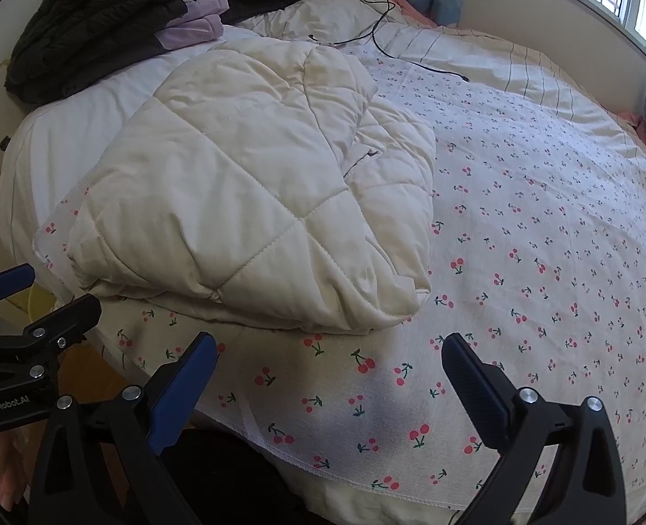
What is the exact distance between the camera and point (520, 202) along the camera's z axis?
0.289 metres

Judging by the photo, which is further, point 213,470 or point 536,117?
point 536,117

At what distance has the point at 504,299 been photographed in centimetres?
21.6

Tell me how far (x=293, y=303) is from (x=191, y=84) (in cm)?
20.6

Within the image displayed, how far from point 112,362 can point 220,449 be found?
16.6 centimetres

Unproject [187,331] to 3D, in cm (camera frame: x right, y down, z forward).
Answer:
(-10.4, 5.3, 19.0)

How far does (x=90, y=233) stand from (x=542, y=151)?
0.607 metres

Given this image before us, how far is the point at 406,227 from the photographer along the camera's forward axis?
0.596ft

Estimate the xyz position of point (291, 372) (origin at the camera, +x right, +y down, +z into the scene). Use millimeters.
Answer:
(-21, 75, 177)

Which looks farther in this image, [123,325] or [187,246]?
[123,325]

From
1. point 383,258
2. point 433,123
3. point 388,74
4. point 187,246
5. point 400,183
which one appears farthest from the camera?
point 388,74

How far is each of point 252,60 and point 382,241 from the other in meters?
0.203

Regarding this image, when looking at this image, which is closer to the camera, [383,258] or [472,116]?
[383,258]

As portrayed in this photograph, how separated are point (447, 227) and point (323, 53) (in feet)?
0.715

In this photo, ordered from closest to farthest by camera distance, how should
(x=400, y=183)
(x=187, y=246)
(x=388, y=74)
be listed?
(x=187, y=246), (x=400, y=183), (x=388, y=74)

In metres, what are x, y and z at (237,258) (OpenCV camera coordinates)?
(-0.042, -0.002, 0.131)

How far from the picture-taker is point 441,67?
520 mm

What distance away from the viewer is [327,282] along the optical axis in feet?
0.458

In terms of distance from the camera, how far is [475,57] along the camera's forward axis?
20.67 inches

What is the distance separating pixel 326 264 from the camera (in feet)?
0.459

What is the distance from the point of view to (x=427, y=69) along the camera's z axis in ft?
1.638

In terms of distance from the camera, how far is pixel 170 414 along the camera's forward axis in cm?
6.7

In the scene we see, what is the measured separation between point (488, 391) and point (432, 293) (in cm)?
15.4
